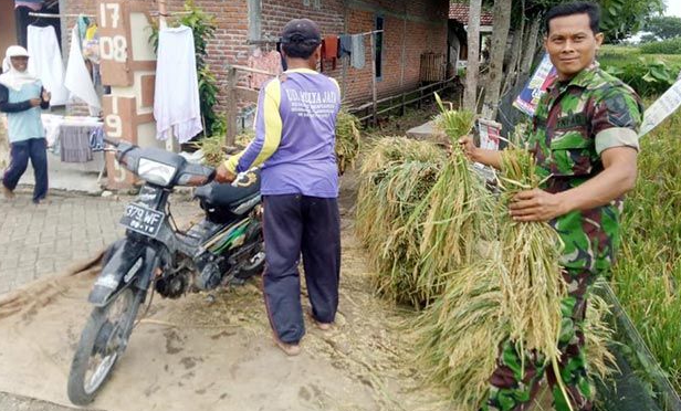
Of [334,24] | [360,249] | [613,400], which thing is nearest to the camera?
[613,400]

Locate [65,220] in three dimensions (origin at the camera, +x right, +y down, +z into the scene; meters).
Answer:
(-2.61, 0.14, 5.69)

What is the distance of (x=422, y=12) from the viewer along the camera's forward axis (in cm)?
1741

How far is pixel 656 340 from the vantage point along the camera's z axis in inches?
115

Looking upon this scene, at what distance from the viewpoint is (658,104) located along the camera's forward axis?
145 inches

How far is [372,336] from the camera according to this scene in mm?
3653

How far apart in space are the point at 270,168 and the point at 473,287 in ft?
4.15

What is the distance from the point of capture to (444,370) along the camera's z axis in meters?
3.10

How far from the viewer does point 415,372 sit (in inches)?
129

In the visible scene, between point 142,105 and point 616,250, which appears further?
point 142,105

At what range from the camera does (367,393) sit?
3072mm

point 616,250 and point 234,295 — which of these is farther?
point 234,295

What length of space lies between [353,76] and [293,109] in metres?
9.48

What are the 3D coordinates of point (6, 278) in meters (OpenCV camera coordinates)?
(-2.40, 0.53, 4.28)

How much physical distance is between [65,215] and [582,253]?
507 cm

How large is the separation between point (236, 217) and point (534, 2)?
352 inches

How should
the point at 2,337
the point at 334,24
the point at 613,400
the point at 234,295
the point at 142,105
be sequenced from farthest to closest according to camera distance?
the point at 334,24 → the point at 142,105 → the point at 234,295 → the point at 2,337 → the point at 613,400

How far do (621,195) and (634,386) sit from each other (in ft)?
3.62

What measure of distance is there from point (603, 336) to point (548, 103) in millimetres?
1315

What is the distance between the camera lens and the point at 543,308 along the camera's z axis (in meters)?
2.15

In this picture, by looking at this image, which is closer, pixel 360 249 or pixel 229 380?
pixel 229 380

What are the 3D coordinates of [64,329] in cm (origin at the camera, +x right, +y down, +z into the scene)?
(-164, 74, 355)

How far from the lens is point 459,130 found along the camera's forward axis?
312cm
